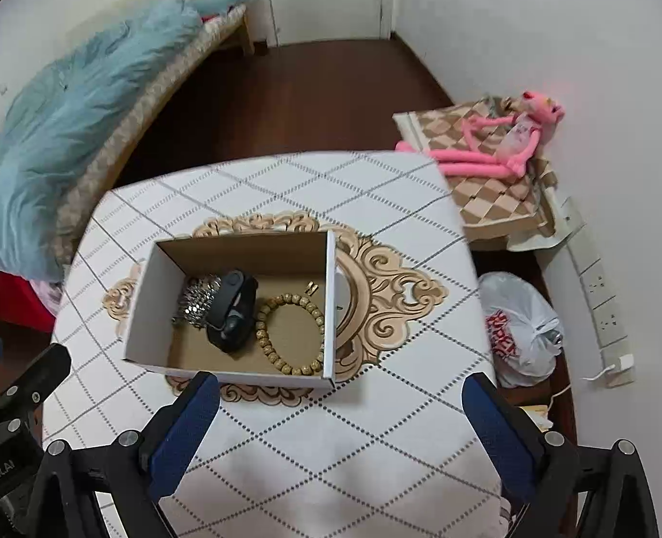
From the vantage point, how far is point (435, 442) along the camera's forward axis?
0.215 m

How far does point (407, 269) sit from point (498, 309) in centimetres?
40.2

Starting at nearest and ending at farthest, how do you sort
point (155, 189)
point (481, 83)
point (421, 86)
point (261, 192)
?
point (261, 192)
point (155, 189)
point (481, 83)
point (421, 86)

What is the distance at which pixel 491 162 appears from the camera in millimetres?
666

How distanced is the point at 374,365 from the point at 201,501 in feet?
0.708

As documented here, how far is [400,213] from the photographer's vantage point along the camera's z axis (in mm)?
336

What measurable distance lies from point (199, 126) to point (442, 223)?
1382 millimetres

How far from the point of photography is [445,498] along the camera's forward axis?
18.7 centimetres

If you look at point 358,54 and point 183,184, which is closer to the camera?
point 183,184

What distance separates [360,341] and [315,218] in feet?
0.497

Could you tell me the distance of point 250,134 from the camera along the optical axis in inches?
45.90

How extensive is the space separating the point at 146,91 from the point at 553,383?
1.402 meters

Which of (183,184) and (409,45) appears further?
(409,45)

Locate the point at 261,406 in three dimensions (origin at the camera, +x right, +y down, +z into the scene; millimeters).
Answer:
(-64, 122, 242)

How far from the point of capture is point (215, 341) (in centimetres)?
24.9

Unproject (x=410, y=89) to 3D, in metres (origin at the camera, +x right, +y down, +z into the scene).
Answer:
(0.404, -0.956, 1.322)

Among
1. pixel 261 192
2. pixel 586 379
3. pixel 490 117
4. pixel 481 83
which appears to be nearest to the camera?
pixel 261 192

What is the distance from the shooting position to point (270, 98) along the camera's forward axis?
1323 millimetres

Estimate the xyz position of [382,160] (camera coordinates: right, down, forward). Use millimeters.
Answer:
(68, -147, 382)

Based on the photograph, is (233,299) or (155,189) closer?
(233,299)

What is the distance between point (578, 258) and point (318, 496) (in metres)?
0.701

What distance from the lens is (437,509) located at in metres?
0.183

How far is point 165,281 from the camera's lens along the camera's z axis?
0.890ft
